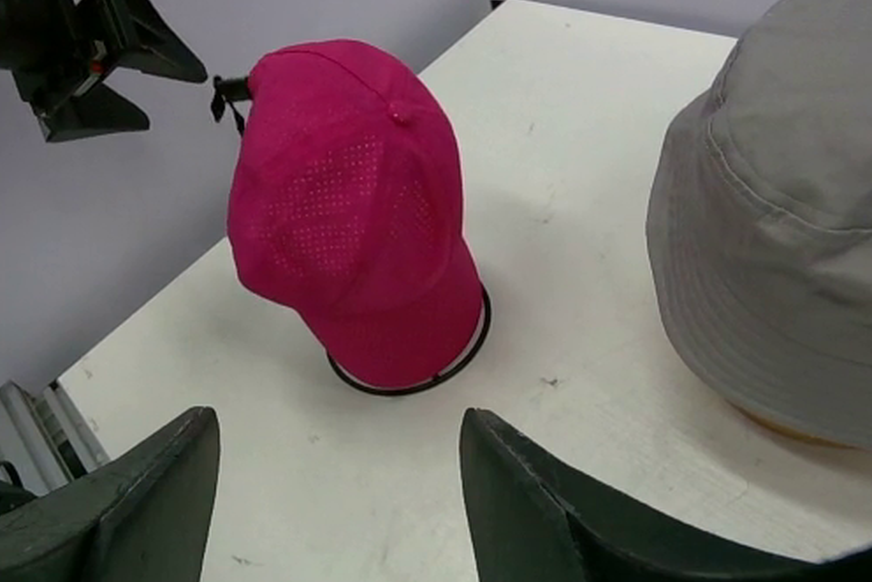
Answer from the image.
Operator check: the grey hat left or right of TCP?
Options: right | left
right
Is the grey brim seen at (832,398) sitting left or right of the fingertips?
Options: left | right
right
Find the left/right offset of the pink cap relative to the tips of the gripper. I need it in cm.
0.9 centimeters right
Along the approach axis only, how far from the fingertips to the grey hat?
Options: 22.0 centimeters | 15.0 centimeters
15.0 centimeters
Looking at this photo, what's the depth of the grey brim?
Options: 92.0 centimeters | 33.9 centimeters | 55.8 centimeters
33.9 centimeters
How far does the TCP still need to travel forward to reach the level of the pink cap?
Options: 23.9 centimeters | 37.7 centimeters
23.9 centimeters
